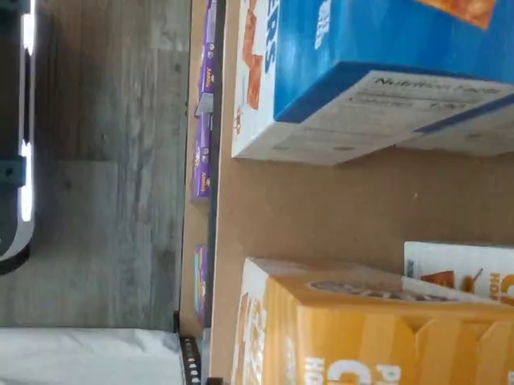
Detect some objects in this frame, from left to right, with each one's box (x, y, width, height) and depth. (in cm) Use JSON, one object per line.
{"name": "white cloth", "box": [0, 328, 183, 57], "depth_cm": 93.3}
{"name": "purple box", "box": [191, 114, 20, 87], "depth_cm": 77.9}
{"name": "purple box", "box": [194, 245, 14, 80], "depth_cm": 86.2}
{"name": "purple box", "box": [195, 0, 22, 117], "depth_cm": 78.7}
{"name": "blue cracker box", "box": [232, 0, 282, 165], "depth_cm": 14.6}
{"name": "orange cracker box", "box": [404, 241, 110, 65], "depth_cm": 26.1}

